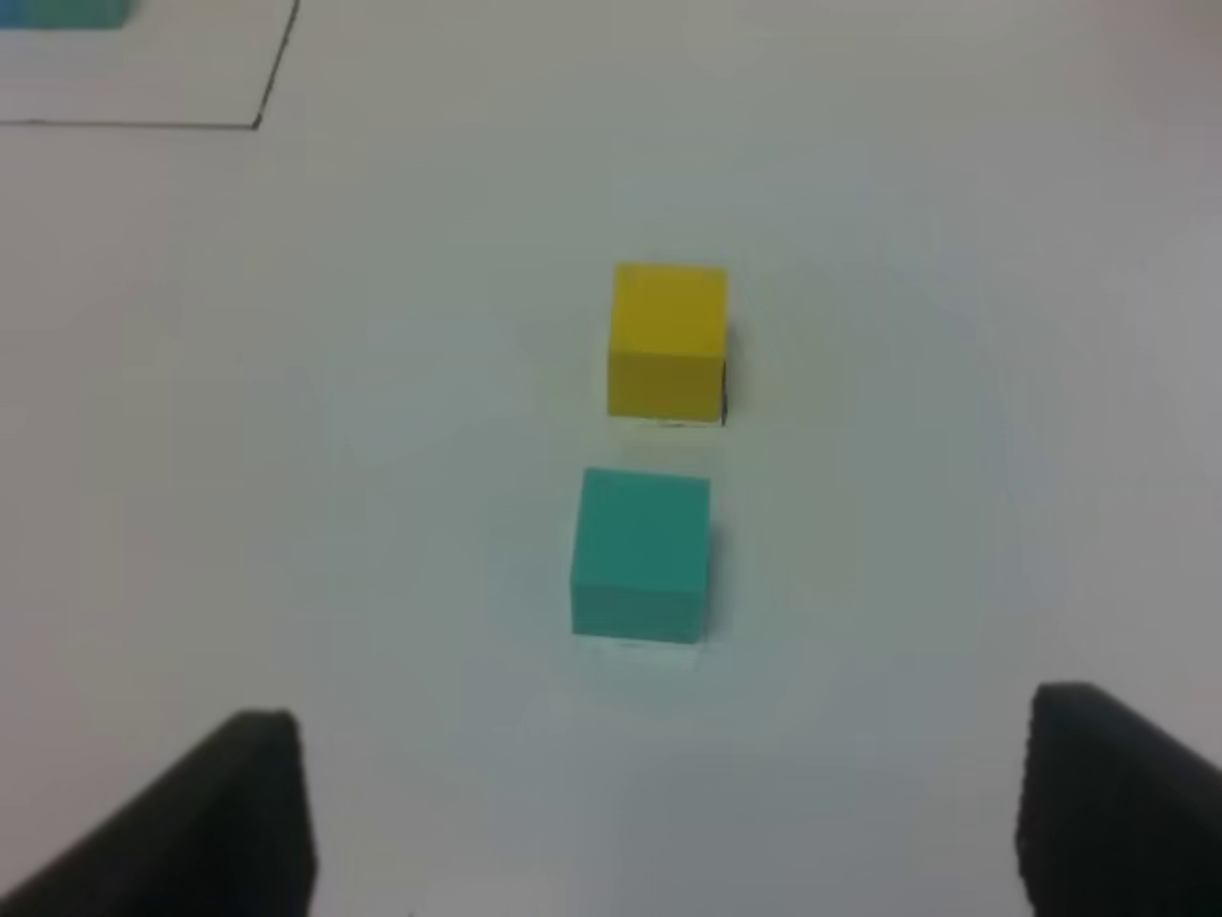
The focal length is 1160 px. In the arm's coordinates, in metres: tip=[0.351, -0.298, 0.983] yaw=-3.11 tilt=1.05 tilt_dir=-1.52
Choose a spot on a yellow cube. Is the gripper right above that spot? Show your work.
Yellow cube: pixel (667, 341)
Where the gripper would land: below the picture
Error right in the picture ~ 0.020 m
Error up in the picture ~ 0.224 m
Picture right, in the arm's axes = (cos(yaw), sin(yaw)) = (cos(-3.11), sin(-3.11)) = (-1.000, -0.032)
Picture up, in the arm's axes = (-sin(yaw), cos(yaw)) = (0.032, -1.000)
Move = error right * picture right + error up * picture up = 0.020 * (-1.000, -0.032) + 0.224 * (0.032, -1.000) = (-0.013, -0.225) m
Target = tip + move = (0.351, -0.298) + (-0.013, -0.225) = (0.338, -0.523) m
Distance to move = sqrt((-0.013)**2 + (-0.225)**2) = 0.225 m
Lined up (within 0.02 m)? 0.225 >= 0.02, so no
